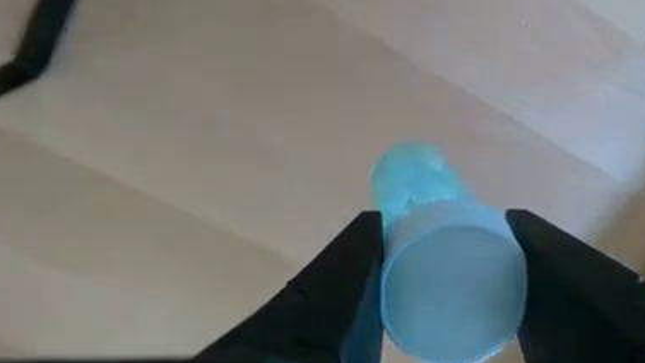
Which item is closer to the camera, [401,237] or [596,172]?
[401,237]

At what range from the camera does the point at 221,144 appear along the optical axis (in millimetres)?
207

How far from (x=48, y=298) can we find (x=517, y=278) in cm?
21.4

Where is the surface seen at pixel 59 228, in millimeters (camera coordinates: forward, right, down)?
(227, -101, 18)

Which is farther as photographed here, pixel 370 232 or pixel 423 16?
pixel 423 16

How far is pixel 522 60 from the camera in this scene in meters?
0.184

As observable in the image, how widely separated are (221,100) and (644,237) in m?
0.175

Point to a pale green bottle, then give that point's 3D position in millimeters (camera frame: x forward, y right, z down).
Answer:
[420,187], at (115, 21, 1)

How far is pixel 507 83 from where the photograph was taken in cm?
18.8

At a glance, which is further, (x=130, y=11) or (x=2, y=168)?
(x=2, y=168)

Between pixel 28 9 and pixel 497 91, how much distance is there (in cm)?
16.2

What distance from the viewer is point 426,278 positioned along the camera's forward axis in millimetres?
84

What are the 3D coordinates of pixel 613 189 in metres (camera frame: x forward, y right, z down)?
(0.203, 0.114, 0.003)

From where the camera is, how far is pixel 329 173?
0.684 feet

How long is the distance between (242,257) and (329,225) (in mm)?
38

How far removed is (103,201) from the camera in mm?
220

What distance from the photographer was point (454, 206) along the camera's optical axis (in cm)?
8.7

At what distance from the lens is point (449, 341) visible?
0.086 metres
